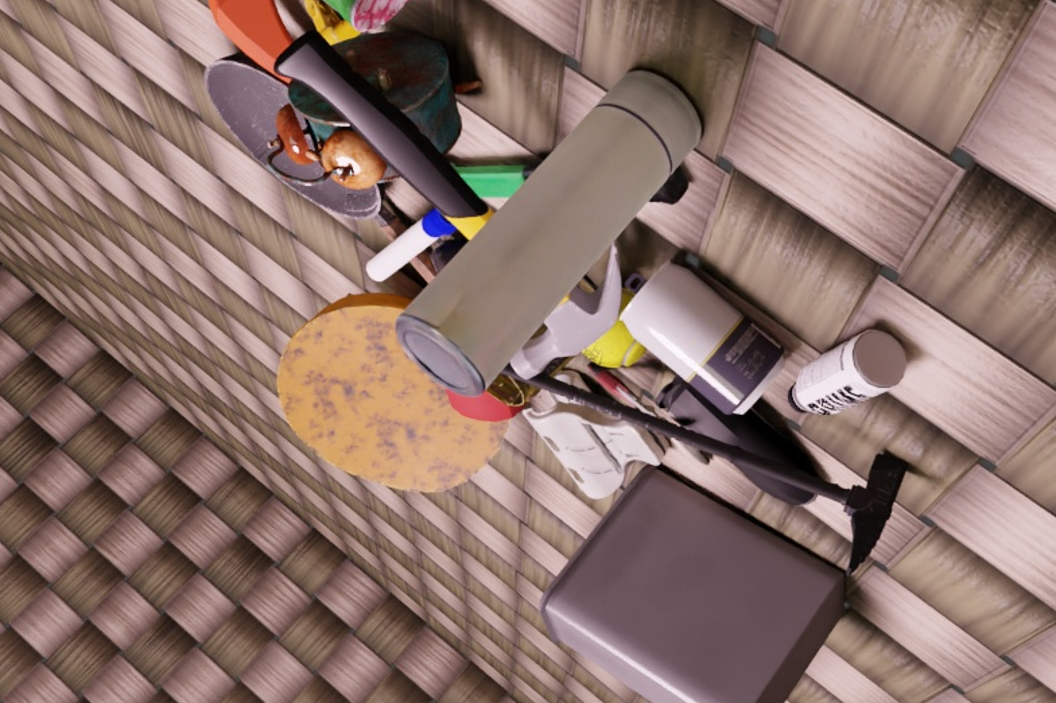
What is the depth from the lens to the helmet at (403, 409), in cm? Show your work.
Edge pixels: (312, 318), (453, 488)
Actual size parallel to the image plane ≈ 24.0 cm
Size in the image = √((453 − 312)² + (488 − 318)²) = 221 px
Focal length ≈ 1240 px
Depth = focal length × actual size / size in the image = 1240 × 24.0 / 221 = 134.7 cm
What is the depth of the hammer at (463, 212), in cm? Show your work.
Edge pixels: (287, 47), (573, 290)
Actual size parallel to the image plane ≈ 26.5 cm
Size in the image = √((573 − 287)² + (290 − 47)²) = 375 px
Depth = focal length × actual size / size in the image = 1240 × 26.5 / 375 = 87.6 cm
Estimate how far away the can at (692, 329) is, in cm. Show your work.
Edge pixels: (640, 288), (764, 392)
Actual size parallel to the image plane ≈ 11.9 cm
Size in the image = √((764 − 640)² + (392 − 288)²) = 162 px
Depth = focal length × actual size / size in the image = 1240 × 11.9 / 162 = 91.1 cm
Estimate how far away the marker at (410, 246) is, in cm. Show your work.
Edge pixels: (366, 275), (448, 219)
Actual size parallel to the image plane ≈ 9.2 cm
Size in the image = √((448 − 366)² + (275 − 219)²) = 99 px
Depth = focal length × actual size / size in the image = 1240 × 9.2 / 99 = 115.2 cm
